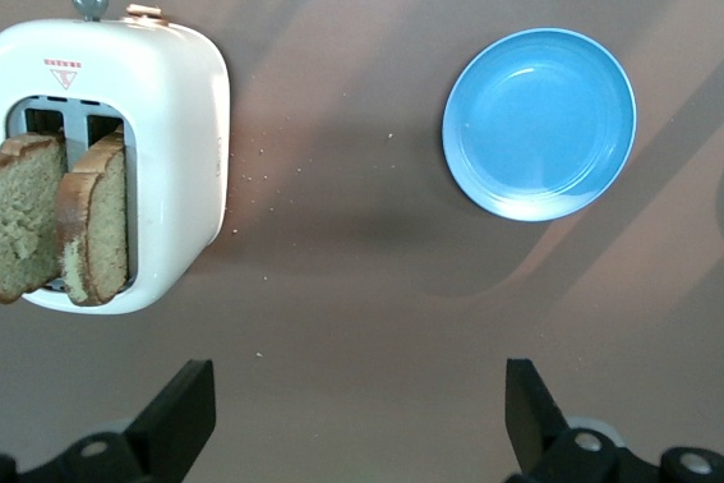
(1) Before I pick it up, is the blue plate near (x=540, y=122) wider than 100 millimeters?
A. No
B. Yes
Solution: B. Yes
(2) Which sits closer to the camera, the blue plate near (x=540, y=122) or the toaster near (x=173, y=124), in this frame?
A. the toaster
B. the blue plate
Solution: A. the toaster
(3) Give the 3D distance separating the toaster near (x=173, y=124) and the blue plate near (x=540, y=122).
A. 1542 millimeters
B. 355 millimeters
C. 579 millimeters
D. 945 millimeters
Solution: B. 355 millimeters
